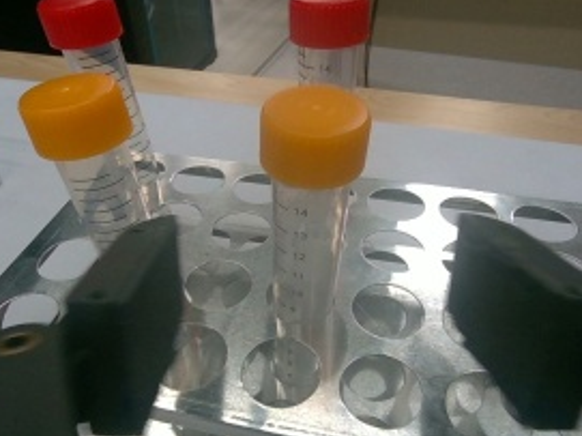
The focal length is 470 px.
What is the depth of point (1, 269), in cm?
24.1
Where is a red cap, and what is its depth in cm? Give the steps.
Pixel: (329, 18)
Edge pixels: (291, 22), (368, 22)
Size in pixels = 368 − 291 = 77 px
Actual size ≈ 2.0 cm
Depth = focal length × actual size / size in pixels = 470 × 2.0 / 77 = 12.2 cm
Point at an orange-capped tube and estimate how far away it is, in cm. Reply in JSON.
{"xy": [316, 123], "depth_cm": 8.4}
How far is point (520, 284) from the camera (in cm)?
7.7
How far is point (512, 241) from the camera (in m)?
0.085
